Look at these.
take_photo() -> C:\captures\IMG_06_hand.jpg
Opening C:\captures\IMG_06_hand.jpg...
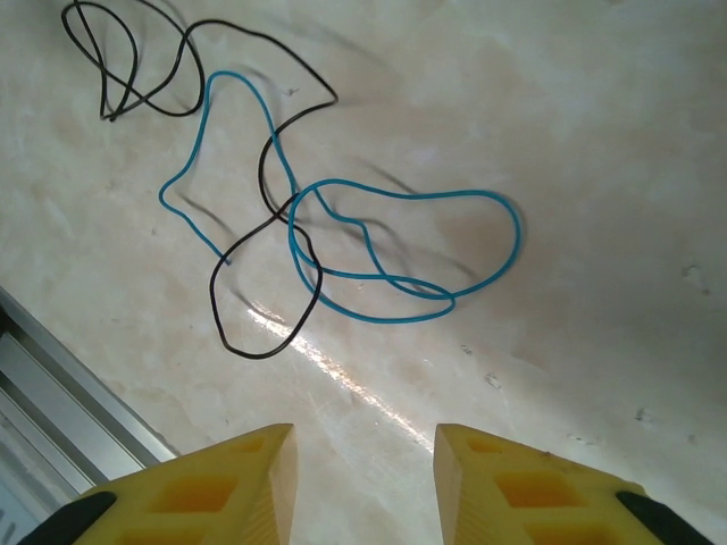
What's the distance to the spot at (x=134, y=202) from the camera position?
About 22.5 cm
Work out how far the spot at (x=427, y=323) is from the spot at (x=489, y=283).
About 2.9 cm
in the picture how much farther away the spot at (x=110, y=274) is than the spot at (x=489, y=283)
About 5.2 cm
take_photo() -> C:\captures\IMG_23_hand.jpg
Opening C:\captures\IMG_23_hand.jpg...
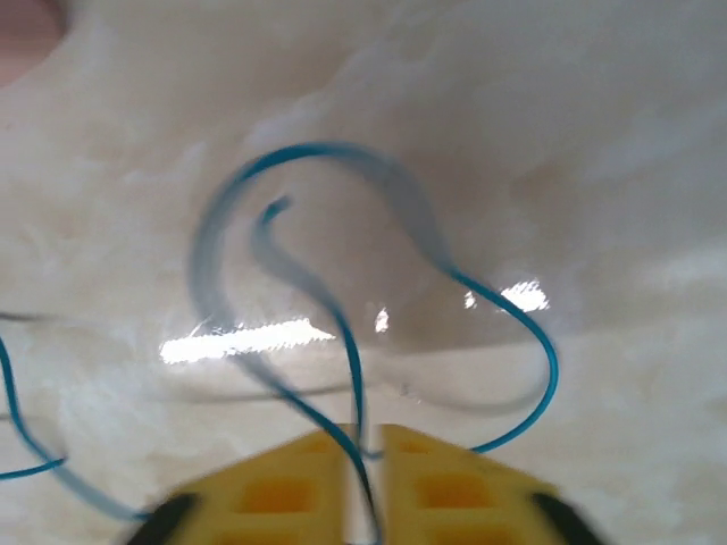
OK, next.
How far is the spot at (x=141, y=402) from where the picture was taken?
About 12.4 cm
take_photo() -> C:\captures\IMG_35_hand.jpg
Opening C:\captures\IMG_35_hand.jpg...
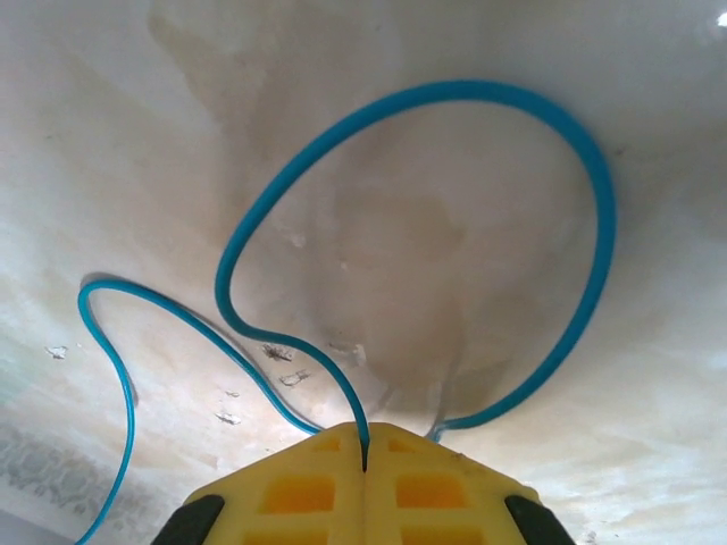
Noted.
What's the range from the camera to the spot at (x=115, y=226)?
About 7.8 cm
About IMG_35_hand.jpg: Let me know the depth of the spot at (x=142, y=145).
About 6.4 cm
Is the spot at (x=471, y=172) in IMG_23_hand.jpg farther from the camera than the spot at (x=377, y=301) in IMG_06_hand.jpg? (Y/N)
N
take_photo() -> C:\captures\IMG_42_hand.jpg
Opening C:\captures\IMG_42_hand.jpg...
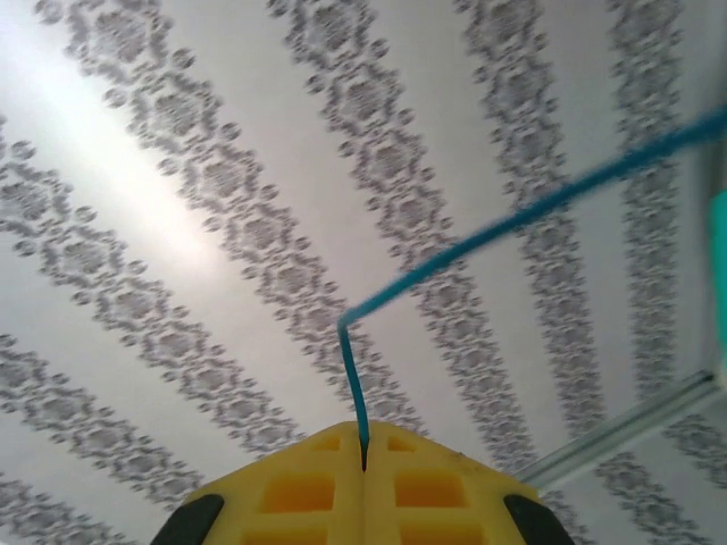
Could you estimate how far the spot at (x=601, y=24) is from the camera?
About 39.1 cm
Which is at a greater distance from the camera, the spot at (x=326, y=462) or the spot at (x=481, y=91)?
The spot at (x=481, y=91)
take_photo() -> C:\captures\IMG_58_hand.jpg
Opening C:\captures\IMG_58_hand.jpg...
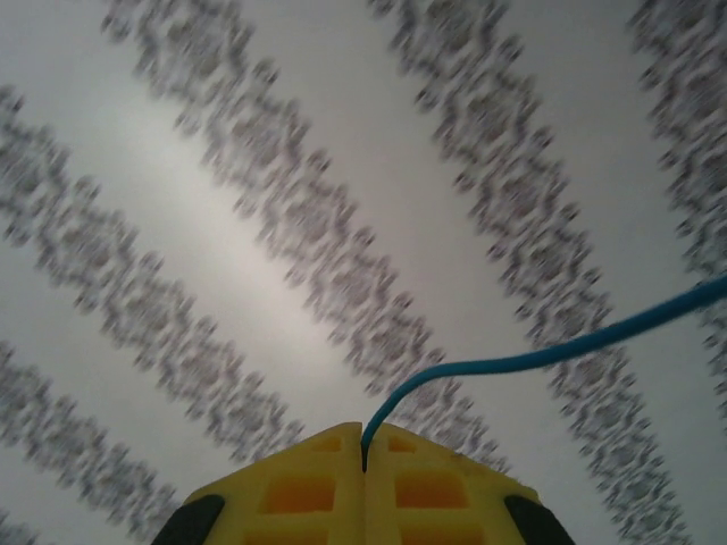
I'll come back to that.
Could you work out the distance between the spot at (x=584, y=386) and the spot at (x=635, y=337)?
About 5.9 cm
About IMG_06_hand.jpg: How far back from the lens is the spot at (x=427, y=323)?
About 18.4 cm
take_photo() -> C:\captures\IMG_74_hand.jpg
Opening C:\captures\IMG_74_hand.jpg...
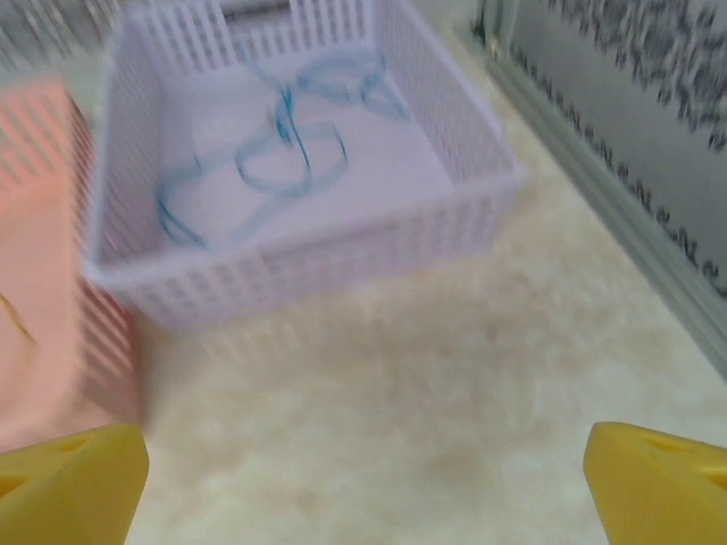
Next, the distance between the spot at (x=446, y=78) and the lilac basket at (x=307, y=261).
About 18.0 cm
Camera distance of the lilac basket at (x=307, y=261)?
About 26.5 cm
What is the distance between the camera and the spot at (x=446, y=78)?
About 33.0 cm
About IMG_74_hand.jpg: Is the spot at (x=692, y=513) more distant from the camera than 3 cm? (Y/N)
Y
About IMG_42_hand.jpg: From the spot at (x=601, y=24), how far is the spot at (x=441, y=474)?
About 45.5 cm
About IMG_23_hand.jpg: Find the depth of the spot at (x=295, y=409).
About 12.0 cm
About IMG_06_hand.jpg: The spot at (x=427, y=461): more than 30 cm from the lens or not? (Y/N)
N
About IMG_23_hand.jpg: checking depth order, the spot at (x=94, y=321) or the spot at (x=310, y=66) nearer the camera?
The spot at (x=310, y=66)
